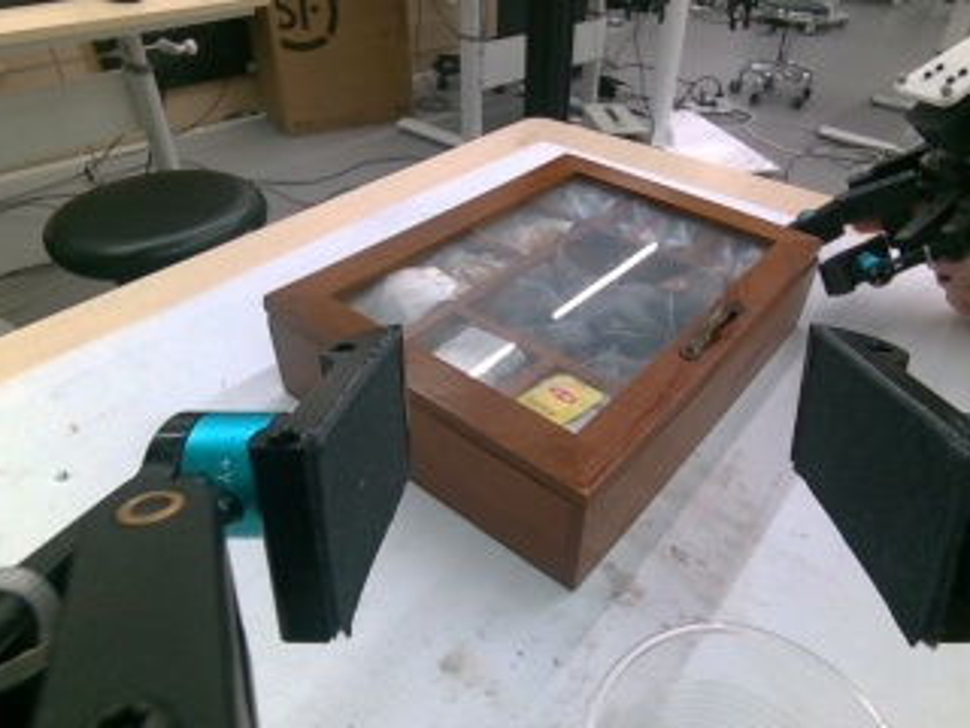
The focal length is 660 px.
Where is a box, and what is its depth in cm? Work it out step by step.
Position in the image: (334, 71)
Edge pixels: (258, 69), (406, 58)
Apparent size = √((406 − 258)² + (69 − 58)²) = 148 px
Actual size ≈ 53.4 cm
Depth = focal length × actual size ÷ apparent size = 660 × 53.4 ÷ 148 = 238.1 cm
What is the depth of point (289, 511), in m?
0.08
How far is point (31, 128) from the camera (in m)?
1.49
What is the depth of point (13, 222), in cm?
184.3
